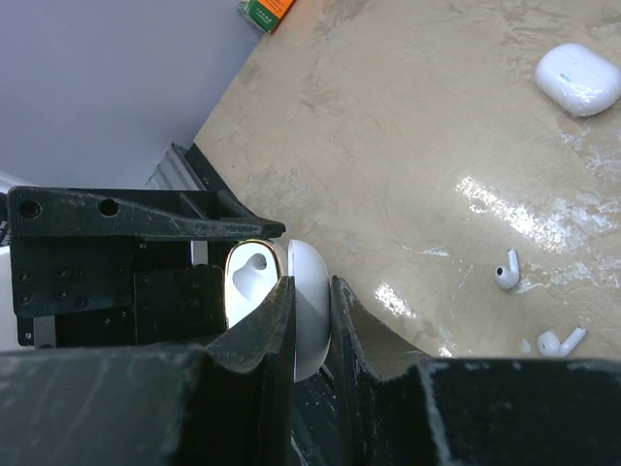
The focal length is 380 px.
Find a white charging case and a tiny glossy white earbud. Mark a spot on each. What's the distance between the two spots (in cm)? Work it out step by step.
White charging case: at (578, 78), depth ≈ 27.9 cm
Tiny glossy white earbud: at (507, 277), depth ≈ 28.1 cm
Offset in the image plane ≈ 15.6 cm
Depth offset = 28.1 - 27.9 = 0.2 cm
Straight-line distance = √(offset in the image plane² + depth offset²) = √(15.6² + 0.2²) = 15.6 cm
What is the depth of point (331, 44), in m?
0.51
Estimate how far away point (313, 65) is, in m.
0.52
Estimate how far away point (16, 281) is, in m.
0.17
